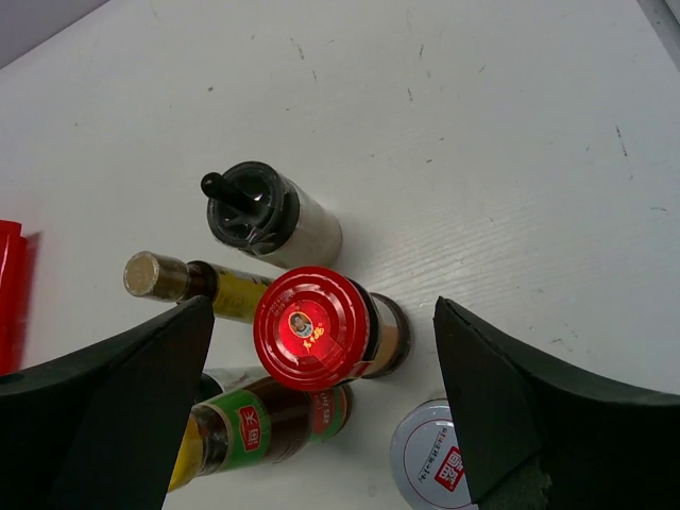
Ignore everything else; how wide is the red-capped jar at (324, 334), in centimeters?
The red-capped jar at (324, 334): about 6.1 centimetres.
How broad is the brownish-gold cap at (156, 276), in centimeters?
Around 2.5 centimetres, I'd say.
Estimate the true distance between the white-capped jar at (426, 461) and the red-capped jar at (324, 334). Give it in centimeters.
The distance is about 8.9 centimetres.
